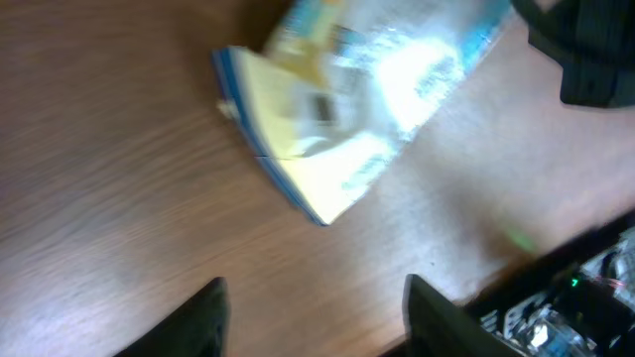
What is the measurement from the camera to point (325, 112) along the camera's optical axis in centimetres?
18.1

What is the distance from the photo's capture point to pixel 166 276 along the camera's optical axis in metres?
0.226

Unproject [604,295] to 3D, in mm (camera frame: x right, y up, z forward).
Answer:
(344, -139, 383)

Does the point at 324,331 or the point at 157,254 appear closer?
the point at 157,254

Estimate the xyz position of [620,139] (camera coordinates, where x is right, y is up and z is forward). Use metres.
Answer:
(0.334, 0.044, 0.352)

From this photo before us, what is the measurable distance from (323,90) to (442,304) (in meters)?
0.132

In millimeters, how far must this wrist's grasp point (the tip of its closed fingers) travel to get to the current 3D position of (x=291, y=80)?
115

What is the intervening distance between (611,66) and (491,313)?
360mm

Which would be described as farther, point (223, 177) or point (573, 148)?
point (573, 148)

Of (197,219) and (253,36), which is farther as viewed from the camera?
(197,219)

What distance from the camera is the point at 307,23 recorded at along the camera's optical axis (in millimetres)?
164

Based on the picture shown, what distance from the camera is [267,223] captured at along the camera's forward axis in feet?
0.774

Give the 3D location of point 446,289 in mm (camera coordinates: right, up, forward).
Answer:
(148, -127, 369)

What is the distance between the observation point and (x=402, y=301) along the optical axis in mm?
348

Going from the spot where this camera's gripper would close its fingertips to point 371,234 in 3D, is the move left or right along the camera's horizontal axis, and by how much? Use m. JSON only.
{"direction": "right", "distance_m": 0.047}

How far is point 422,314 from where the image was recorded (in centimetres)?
8.0

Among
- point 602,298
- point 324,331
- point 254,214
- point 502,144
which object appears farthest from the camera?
point 602,298

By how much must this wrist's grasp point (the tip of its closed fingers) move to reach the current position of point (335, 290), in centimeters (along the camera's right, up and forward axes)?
(1.7, -6.9, 20.4)

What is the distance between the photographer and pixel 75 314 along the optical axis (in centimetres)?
21.4

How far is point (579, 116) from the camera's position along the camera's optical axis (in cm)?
30.9

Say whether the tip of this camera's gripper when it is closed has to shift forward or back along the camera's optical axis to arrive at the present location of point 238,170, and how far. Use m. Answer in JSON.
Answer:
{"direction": "forward", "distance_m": 0.113}

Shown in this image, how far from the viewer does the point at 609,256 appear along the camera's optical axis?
423 millimetres

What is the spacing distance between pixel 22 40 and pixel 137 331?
20.2cm

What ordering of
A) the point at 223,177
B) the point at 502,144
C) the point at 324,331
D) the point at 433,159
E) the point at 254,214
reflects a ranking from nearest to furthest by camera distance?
the point at 223,177
the point at 254,214
the point at 433,159
the point at 502,144
the point at 324,331

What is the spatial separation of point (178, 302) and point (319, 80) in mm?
192

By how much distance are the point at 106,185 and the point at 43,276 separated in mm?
73

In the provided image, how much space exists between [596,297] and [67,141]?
54.0 centimetres
